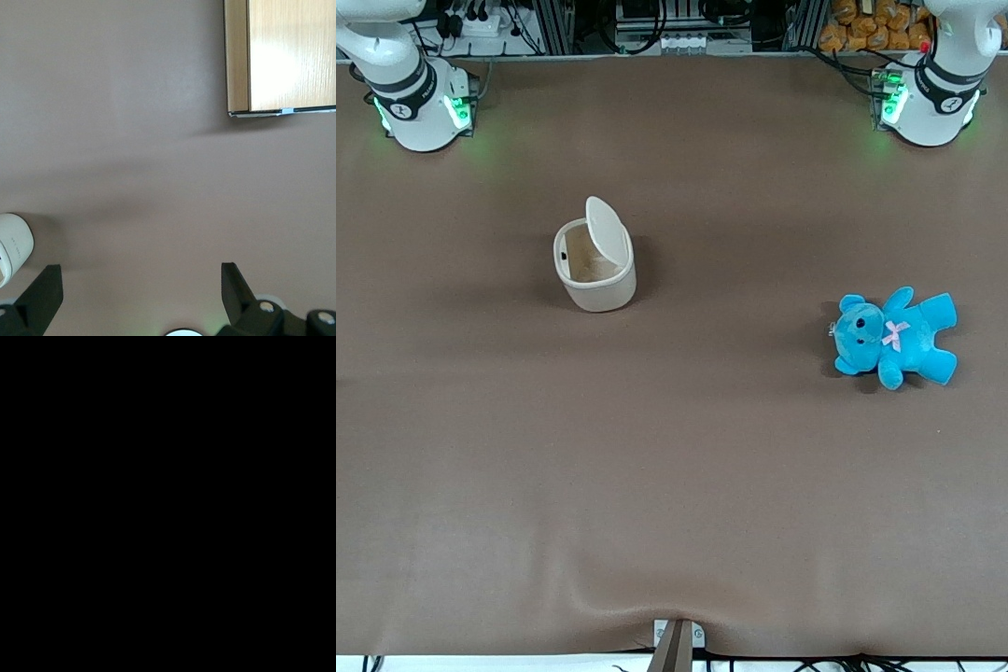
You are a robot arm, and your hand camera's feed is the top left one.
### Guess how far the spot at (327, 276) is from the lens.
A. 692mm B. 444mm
A.

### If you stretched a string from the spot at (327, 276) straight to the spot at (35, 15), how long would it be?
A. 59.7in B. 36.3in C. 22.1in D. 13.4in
B.

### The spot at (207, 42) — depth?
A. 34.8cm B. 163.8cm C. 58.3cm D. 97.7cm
C.

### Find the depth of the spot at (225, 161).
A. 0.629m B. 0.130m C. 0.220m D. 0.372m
A.

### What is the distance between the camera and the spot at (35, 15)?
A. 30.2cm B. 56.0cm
B.

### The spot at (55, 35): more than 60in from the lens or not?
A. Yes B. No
B.

